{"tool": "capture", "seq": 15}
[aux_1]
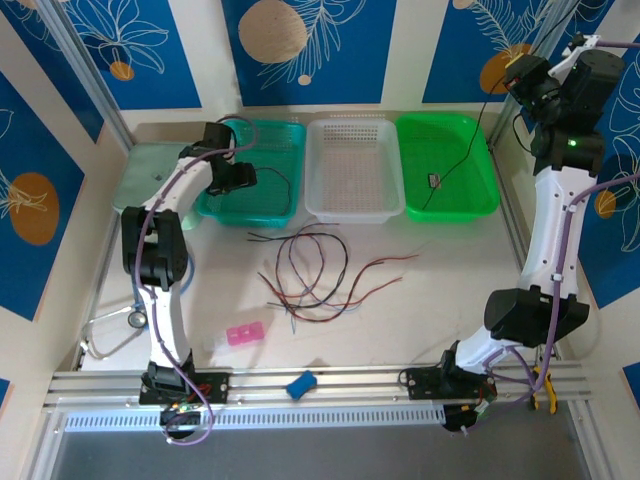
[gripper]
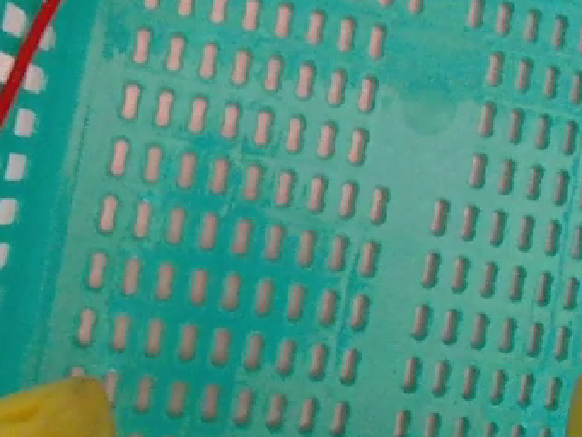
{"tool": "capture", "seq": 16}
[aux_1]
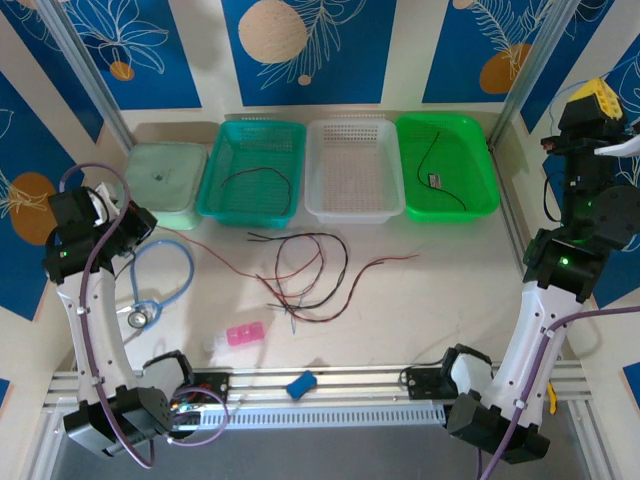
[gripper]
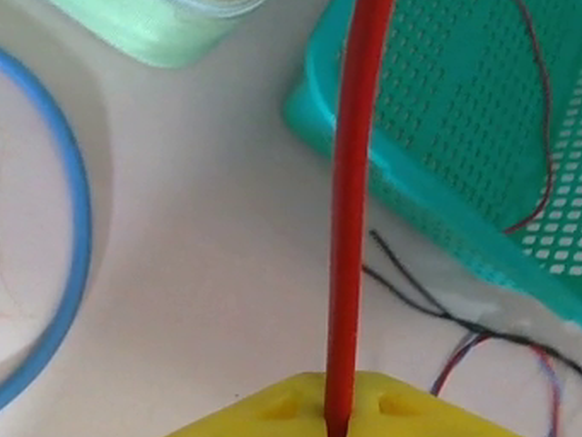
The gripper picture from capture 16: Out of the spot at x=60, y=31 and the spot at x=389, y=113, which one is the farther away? The spot at x=389, y=113.
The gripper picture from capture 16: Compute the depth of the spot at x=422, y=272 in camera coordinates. 43.8 centimetres.
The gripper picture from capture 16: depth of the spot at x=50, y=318 32.6 centimetres.
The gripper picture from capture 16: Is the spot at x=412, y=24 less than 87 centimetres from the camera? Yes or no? Yes.
